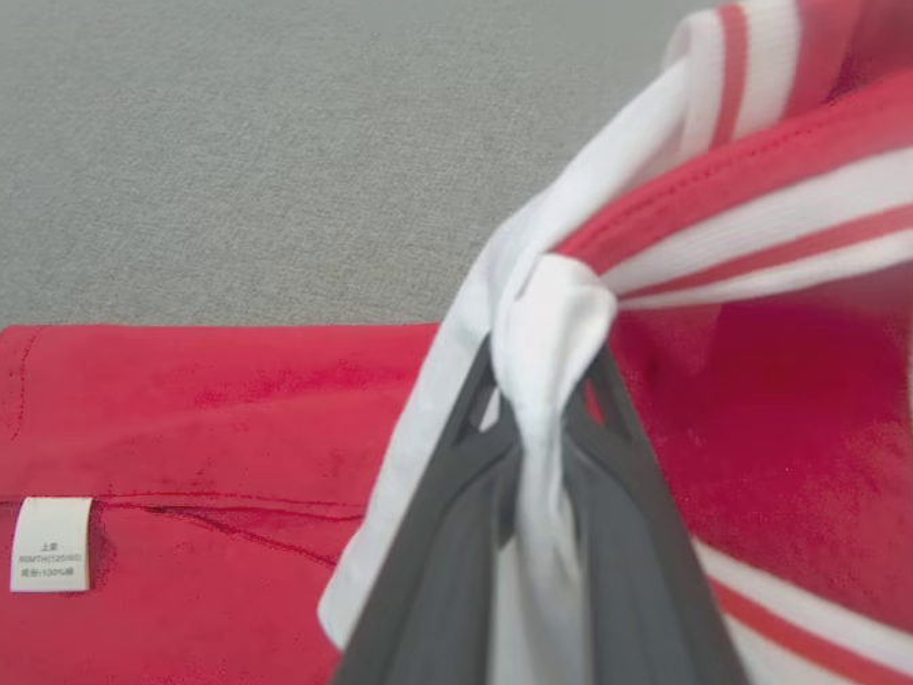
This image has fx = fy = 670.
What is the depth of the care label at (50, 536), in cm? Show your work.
Actual span ~ 3.1 cm
Edge pixels: (49, 592), (51, 498)
Span in pixels = sqrt((51 - 49)**2 + (592 - 498)**2) = 94 px
Distance from the camera = focal length * actual span / span in pixels = 670 * 3.1 / 94 = 22.1 cm
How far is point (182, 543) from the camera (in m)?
0.23
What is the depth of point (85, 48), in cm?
44.7
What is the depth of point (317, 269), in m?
0.29
